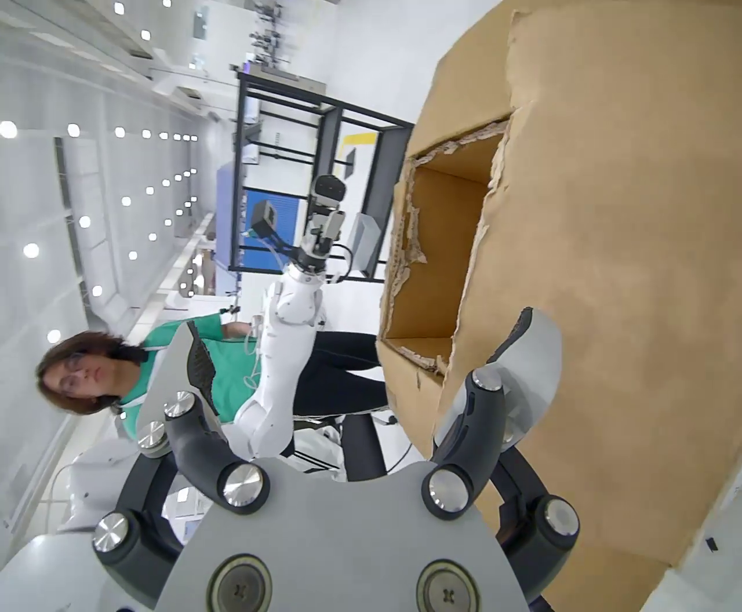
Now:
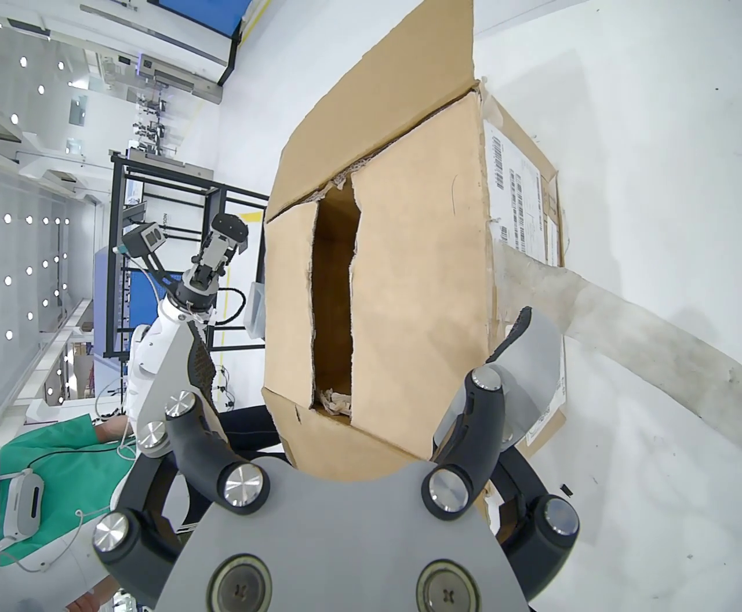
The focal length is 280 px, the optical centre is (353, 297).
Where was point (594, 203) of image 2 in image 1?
out of view
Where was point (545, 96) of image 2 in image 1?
out of view
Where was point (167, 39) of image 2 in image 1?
out of view
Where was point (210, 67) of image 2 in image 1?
out of view
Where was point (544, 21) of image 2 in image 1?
out of view
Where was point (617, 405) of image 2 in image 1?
out of view
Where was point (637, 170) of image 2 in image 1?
out of view
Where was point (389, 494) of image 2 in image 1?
on the gripper
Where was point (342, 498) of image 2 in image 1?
on the gripper
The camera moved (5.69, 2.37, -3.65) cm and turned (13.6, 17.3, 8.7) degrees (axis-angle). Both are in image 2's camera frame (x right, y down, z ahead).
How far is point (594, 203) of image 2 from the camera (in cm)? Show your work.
In image 1: out of view, so can't triangulate
Depth: about 22.8 cm
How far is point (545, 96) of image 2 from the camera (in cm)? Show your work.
In image 1: out of view, so can't triangulate
Depth: about 25.8 cm
